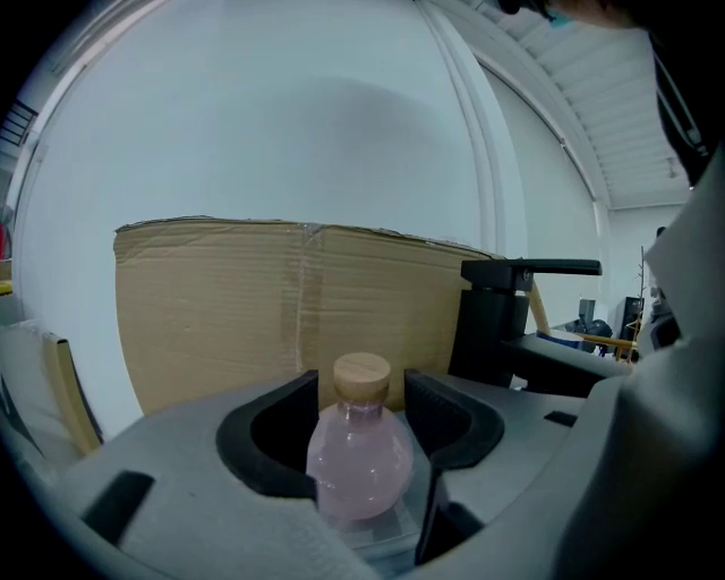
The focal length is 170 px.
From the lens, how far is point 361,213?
8.01 inches

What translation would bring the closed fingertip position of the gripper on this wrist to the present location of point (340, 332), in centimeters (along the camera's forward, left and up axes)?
(6.5, 3.2, 0.6)

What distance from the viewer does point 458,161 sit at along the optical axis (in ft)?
0.784

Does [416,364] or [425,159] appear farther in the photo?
[425,159]

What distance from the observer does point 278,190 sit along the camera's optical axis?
176 mm

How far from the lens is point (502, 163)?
23.8 cm

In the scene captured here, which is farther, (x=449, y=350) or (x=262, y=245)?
(x=449, y=350)

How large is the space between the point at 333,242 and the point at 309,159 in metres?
0.124

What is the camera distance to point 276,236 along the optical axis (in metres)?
0.160

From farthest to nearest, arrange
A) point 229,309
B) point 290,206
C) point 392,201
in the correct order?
point 392,201 → point 290,206 → point 229,309

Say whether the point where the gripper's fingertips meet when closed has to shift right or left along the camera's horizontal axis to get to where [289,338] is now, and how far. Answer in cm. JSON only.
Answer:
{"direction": "left", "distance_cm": 8.4}

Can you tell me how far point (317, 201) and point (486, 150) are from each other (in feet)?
1.165

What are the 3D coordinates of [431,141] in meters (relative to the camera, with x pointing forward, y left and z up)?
(0.224, -0.114, 0.248)

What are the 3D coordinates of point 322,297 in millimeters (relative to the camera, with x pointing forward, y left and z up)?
(171, 41, -10)

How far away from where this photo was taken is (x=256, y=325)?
0.157 meters

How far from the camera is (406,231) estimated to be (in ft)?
0.721

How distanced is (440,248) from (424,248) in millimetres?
23

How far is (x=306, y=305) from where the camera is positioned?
167 mm

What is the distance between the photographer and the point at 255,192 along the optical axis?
16.9 centimetres

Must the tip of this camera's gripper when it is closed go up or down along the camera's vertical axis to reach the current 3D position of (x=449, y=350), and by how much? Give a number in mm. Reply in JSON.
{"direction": "down", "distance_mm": 29}

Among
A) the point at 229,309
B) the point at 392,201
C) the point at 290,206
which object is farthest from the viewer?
the point at 392,201

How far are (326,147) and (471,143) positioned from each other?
29.3 cm

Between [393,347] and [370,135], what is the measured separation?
29.1 cm

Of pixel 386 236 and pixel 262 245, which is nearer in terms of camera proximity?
pixel 262 245

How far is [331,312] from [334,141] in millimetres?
225

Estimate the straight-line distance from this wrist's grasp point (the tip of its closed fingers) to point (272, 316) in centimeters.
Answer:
11.5

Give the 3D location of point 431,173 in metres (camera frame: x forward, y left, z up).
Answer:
(0.226, -0.105, 0.177)
